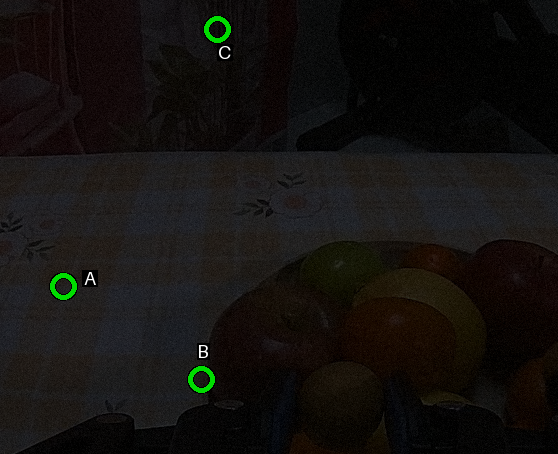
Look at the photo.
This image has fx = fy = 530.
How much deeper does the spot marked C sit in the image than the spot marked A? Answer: 50.1 cm
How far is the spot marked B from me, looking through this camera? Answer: 25.6 cm
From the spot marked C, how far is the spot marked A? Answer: 61.1 cm
